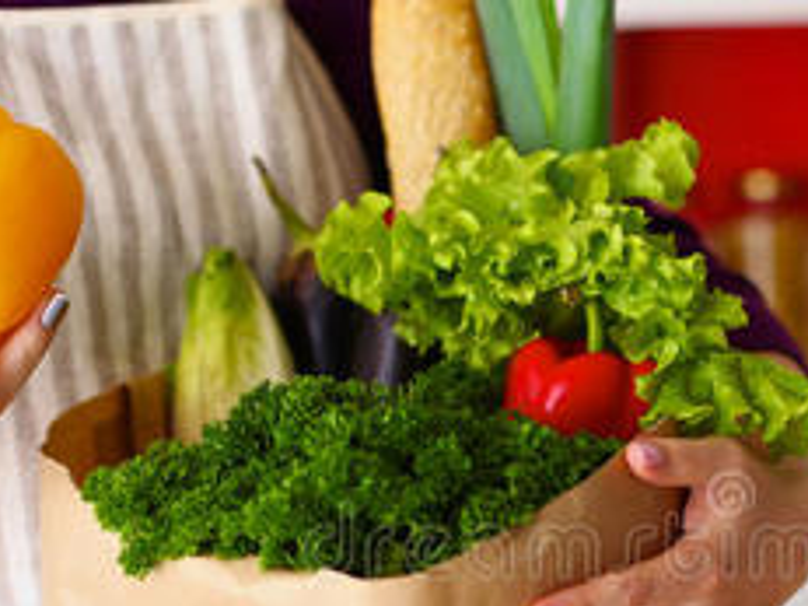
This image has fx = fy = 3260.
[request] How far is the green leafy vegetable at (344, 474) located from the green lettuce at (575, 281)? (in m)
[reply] approx. 0.18 meters
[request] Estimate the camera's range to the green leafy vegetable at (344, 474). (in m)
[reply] approx. 1.20 meters
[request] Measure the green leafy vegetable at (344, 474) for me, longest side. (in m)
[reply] approx. 0.20 meters
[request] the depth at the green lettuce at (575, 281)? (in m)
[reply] approx. 1.34 meters
